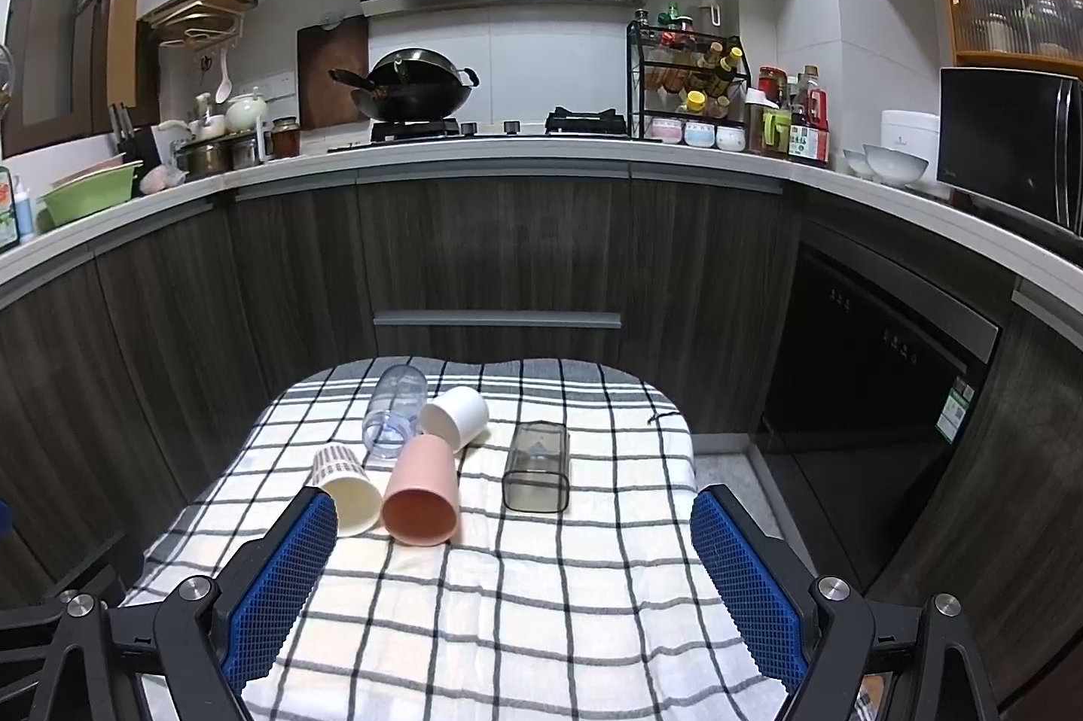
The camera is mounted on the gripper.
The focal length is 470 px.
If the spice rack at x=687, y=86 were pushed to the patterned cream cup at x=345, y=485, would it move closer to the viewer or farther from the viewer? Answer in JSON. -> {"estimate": "closer"}
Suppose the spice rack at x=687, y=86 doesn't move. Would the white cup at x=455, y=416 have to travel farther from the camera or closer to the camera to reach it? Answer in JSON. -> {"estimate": "farther"}
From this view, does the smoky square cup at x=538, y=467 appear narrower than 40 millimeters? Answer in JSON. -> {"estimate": false}
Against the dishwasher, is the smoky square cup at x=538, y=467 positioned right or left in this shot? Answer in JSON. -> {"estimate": "left"}
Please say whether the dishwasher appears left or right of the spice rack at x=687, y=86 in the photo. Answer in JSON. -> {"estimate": "right"}
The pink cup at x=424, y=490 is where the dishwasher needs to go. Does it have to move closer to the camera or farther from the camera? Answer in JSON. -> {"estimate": "closer"}
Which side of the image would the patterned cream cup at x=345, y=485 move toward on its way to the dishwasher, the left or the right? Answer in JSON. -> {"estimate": "right"}
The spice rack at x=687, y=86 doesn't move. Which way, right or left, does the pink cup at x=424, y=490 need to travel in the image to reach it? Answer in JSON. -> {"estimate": "right"}
